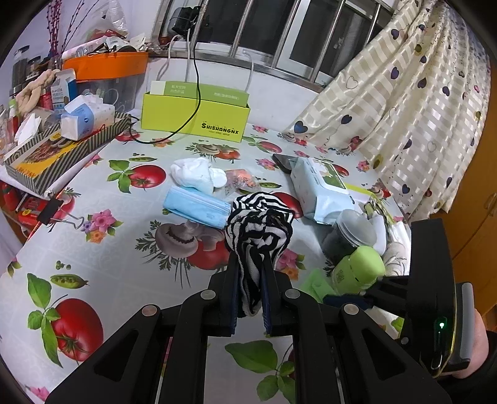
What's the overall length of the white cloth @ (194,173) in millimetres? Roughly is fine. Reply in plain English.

The maximum extent of the white cloth @ (194,173) is roughly 84 millimetres.

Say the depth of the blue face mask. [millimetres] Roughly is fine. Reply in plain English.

The blue face mask appears at a camera distance of 233 millimetres.

